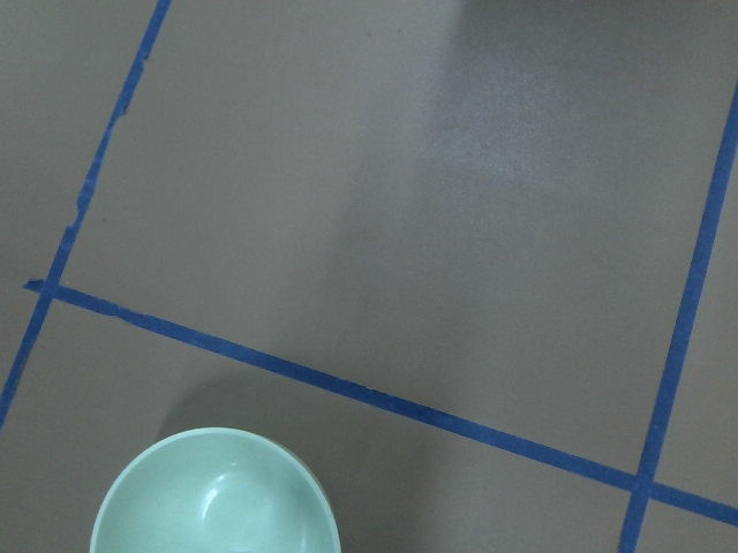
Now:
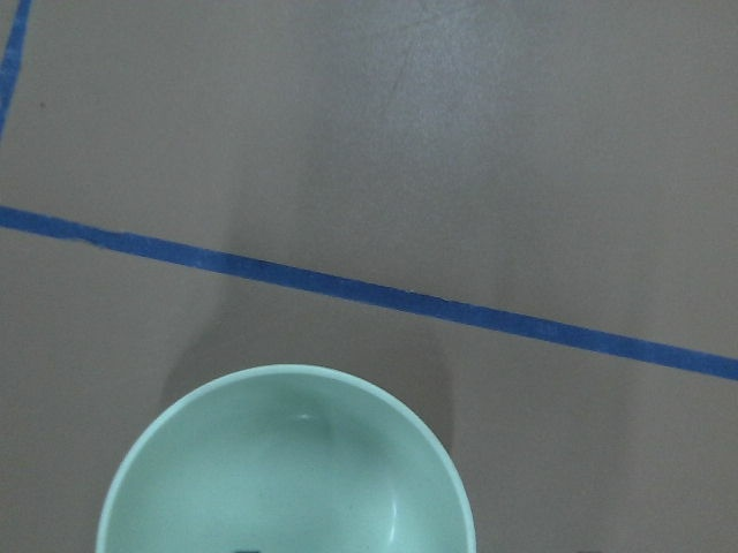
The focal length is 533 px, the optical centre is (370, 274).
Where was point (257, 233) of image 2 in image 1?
[238, 324]
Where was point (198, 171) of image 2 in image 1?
[203, 275]
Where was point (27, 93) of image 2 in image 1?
[95, 210]
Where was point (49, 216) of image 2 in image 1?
[98, 298]
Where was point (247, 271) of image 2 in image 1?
[227, 352]
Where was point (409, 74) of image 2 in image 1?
[362, 216]
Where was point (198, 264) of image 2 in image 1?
[194, 343]
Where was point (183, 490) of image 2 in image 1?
[155, 509]
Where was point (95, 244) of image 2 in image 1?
[125, 321]
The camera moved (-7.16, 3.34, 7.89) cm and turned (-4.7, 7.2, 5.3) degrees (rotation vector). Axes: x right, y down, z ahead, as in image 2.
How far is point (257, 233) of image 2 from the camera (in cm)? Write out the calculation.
Match in image 1: (238, 324)
Lens distortion: small
With the camera's turn undone = (238, 324) rotated by (4.7, -7.2, -5.3) degrees = (169, 297)
Shift in x = 169 - 257 = -88 px
Pixels from centre = 169 - 370 = -201 px
Depth = (focal length * move right - pixels from centre * move ahead) / shift = (533 * (-7.16) - (-201) * 7.89) / (-88) = (-3816.28 - (-1585.89)) / (-88) = -2230.39 / (-88) = 25.3 cm
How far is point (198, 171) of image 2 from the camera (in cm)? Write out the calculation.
Match in image 1: (203, 275)
Lens distortion: small
With the camera's turn undone = (203, 275) rotated by (4.7, -7.2, -5.3) degrees = (124, 250)
Shift in y = 250 - 171 = 79 px
Pixels from centre = 250 - 274 = -24 px
Depth = (focal length * move down - pixels from centre * move ahead) / shift = (533 * 3.34 - (-24) * 7.89) / 79 = (1780.22 - (-189.36)) / 79 = 1969.58 / 79 = 24.9 cm
